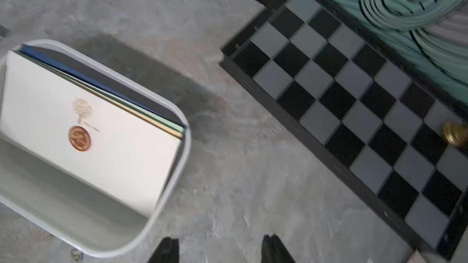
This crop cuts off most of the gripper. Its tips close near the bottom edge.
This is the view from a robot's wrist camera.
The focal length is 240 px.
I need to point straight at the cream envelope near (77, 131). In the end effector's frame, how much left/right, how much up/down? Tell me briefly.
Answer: Move 16.1 centimeters left and 5.0 centimeters down.
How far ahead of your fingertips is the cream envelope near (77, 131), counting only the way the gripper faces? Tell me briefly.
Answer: 17.0 centimeters more.
